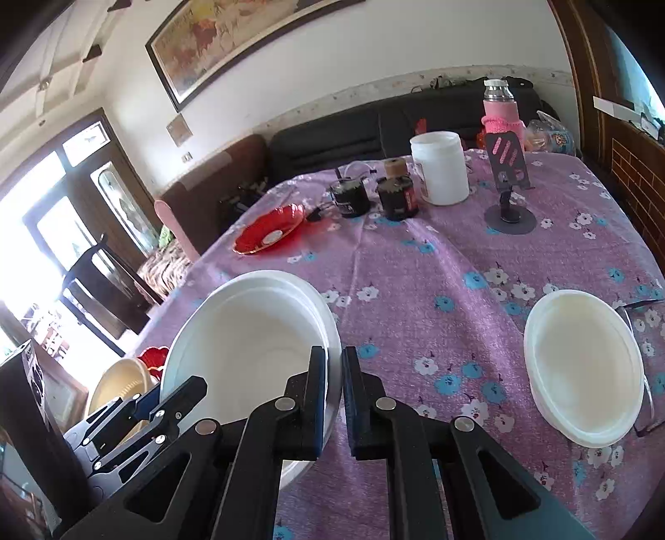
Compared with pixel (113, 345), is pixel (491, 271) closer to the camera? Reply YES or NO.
YES.

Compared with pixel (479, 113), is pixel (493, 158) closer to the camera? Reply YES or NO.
YES.

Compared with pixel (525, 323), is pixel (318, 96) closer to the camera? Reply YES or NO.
NO.

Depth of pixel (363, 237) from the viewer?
It's roughly 15.0 inches from the lens.

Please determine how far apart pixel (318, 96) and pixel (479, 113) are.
Close to 41.6 inches.

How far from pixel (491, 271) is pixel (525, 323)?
They're about 3.1 inches apart.

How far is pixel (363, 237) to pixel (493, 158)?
It comes to 8.9 inches.

